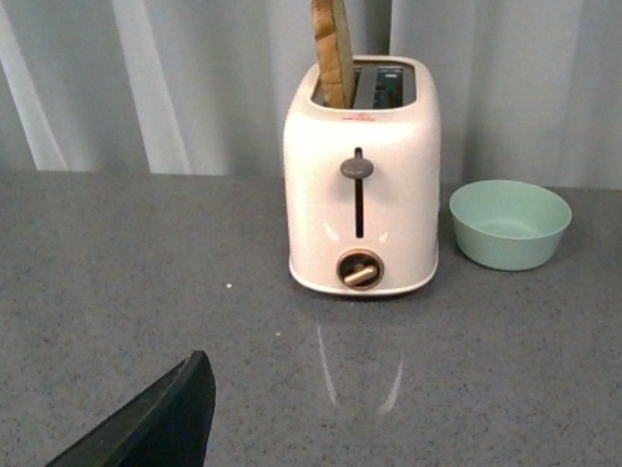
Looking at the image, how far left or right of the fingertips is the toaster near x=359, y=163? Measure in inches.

My estimate is 1.2 inches left.

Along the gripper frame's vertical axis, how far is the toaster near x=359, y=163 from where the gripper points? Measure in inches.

Move the gripper 3.6 inches down.

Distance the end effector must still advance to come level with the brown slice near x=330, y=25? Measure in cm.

42.6 centimeters ahead.

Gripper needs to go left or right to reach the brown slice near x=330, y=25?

I'm going with left.

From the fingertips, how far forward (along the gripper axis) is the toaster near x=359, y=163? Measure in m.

Approx. 0.329 meters.

